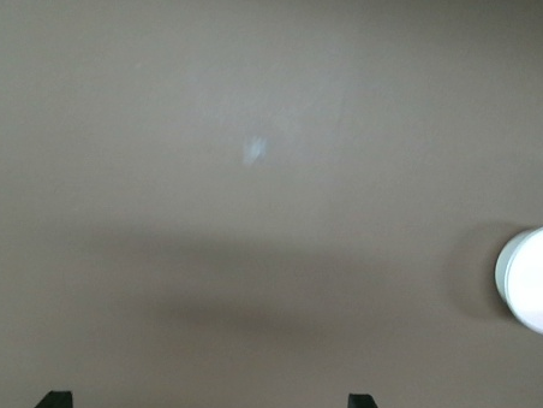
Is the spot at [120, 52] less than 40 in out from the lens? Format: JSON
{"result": true}
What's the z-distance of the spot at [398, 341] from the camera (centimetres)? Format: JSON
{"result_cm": 55.7}
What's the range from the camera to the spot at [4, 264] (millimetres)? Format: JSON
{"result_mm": 528}
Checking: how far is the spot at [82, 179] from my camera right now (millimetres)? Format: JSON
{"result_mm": 526}
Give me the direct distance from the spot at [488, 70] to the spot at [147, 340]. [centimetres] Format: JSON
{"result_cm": 49.6}
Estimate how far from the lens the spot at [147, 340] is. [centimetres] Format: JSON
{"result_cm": 54.2}
